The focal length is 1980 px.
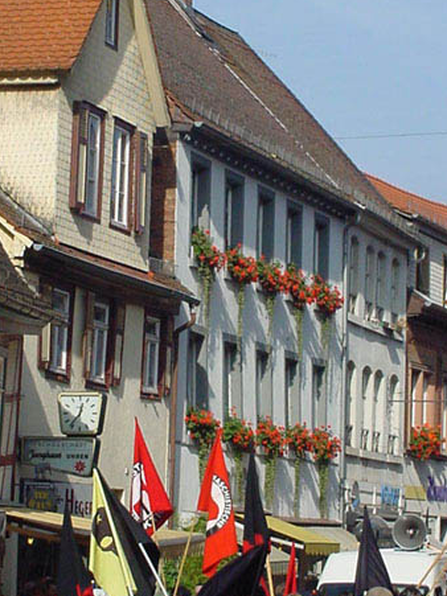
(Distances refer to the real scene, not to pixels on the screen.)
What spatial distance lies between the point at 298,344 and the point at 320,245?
274 cm

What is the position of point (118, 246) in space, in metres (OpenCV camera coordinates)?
(-1.66, -0.82, 31.40)

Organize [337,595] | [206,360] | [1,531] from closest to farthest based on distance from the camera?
1. [1,531]
2. [337,595]
3. [206,360]

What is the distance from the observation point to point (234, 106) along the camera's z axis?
133 ft

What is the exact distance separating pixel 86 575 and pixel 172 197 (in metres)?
16.6

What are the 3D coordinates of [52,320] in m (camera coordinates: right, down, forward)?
(-2.31, 0.30, 26.75)

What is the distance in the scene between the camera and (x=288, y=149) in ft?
134

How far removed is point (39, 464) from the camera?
2815cm

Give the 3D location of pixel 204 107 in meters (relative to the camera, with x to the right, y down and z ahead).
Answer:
(-0.34, -3.41, 35.68)

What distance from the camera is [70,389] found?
29561 mm

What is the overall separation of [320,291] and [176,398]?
304 inches

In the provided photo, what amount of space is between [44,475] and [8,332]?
274 centimetres

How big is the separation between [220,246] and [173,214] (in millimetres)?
2194

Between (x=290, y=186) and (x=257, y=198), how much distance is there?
5.08ft

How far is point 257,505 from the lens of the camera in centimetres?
1869

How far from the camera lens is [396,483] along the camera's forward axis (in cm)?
4557

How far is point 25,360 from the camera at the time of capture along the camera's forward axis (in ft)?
93.6

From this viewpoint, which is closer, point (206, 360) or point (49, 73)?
point (49, 73)

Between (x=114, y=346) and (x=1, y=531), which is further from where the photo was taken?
(x=114, y=346)

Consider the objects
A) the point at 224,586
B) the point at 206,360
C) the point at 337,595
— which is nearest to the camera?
the point at 224,586

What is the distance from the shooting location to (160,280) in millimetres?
32555

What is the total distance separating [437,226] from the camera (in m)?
48.7
